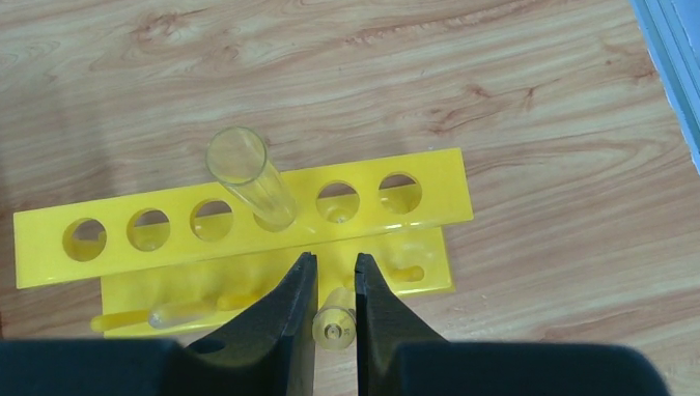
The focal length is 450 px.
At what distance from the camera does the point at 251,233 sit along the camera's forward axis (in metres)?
0.222

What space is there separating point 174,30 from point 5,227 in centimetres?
18.5

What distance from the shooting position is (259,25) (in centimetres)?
34.2

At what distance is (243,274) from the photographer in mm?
294

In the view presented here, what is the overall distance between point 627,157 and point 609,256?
0.249 ft

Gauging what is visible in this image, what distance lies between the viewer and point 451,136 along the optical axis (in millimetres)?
326

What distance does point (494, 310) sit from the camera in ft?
0.991

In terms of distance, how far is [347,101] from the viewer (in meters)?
0.331

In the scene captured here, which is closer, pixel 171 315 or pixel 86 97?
pixel 171 315

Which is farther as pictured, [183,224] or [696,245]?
[696,245]

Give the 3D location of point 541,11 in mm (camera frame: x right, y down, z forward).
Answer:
(149, -145, 345)

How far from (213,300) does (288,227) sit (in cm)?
10.4

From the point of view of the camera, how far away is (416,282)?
292 mm

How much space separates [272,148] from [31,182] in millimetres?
173

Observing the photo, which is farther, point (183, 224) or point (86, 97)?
point (86, 97)

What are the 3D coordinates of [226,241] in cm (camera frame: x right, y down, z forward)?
(-6.1, 2.1, 22.1)

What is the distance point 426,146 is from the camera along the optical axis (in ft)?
1.064

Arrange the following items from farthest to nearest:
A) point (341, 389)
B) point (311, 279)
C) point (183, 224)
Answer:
point (341, 389) > point (183, 224) > point (311, 279)

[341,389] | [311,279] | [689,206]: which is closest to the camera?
[311,279]

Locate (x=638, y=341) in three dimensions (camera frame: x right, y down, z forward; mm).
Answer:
(198, 98, 298)

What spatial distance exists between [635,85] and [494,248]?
168 millimetres

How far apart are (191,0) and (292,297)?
1.045 ft

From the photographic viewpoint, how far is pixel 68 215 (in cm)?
22.3
